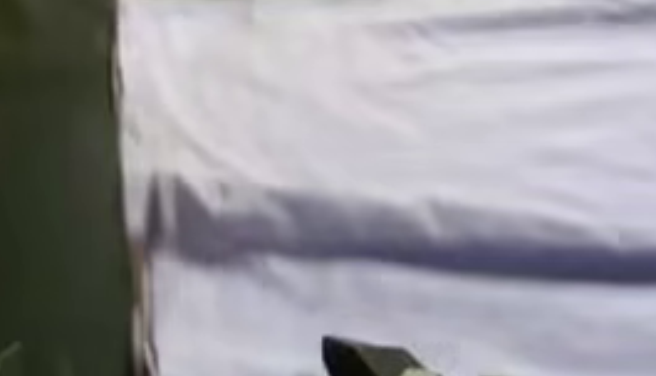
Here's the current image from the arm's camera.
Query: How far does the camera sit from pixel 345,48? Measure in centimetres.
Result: 44.0cm.
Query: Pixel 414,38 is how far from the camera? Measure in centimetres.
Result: 45.2cm.
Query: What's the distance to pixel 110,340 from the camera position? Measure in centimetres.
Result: 27.1cm.
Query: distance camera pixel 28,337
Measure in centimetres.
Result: 26.5cm.
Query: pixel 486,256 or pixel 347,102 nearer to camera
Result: Pixel 486,256.
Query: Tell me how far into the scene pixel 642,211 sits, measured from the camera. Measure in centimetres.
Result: 36.4cm.
